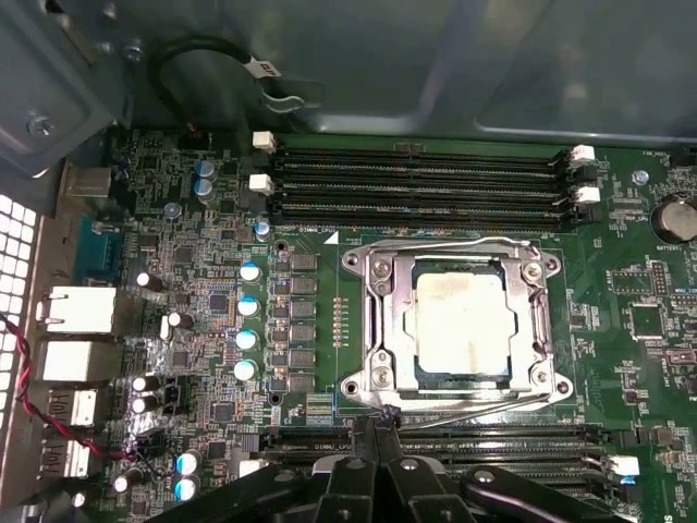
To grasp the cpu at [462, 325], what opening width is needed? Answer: Just about 4.5 cm.
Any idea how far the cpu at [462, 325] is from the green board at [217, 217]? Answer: They're about 12.0 cm apart.
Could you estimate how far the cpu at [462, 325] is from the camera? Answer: Estimated at 18.8 cm.
